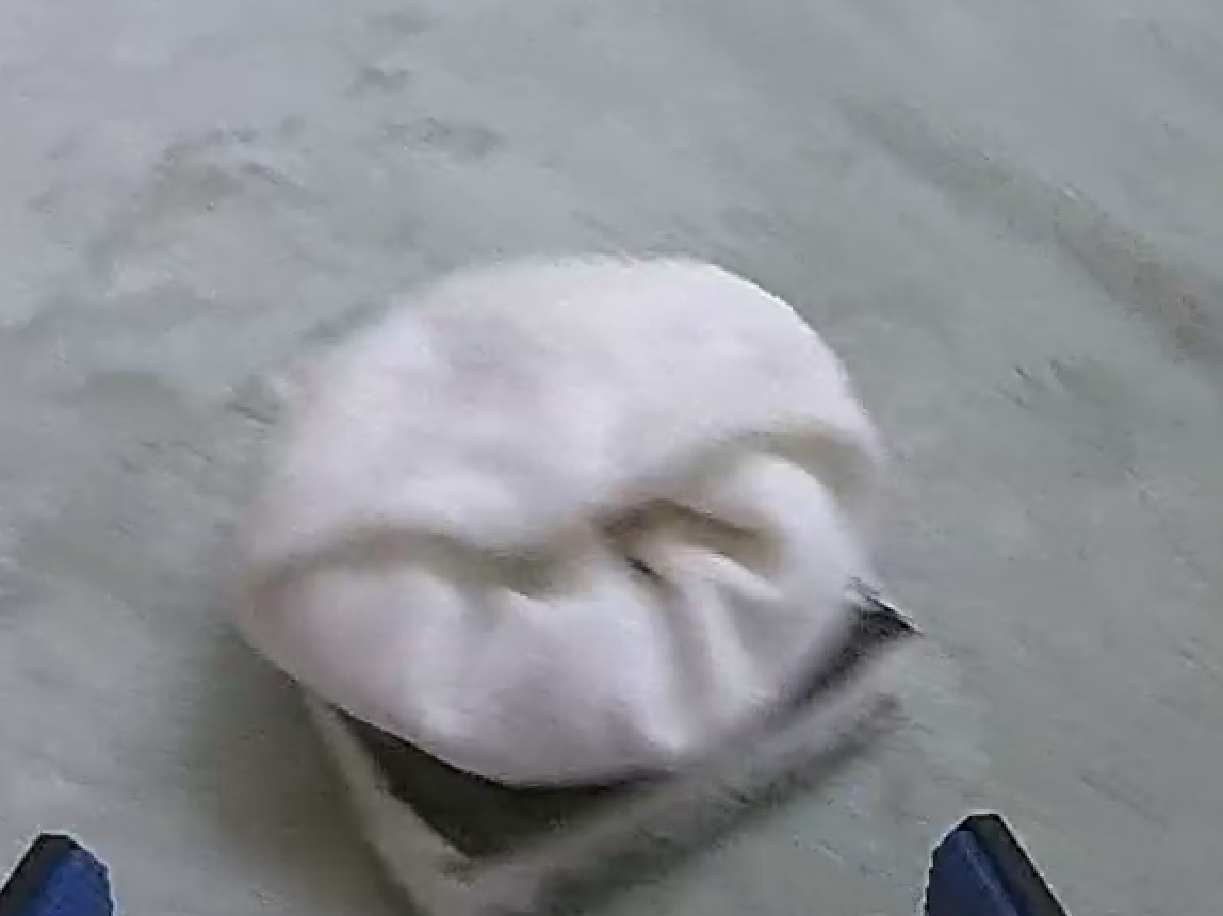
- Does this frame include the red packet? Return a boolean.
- false
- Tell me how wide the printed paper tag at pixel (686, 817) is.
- I can't see the printed paper tag here.
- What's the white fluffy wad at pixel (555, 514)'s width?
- Something like 69 mm.
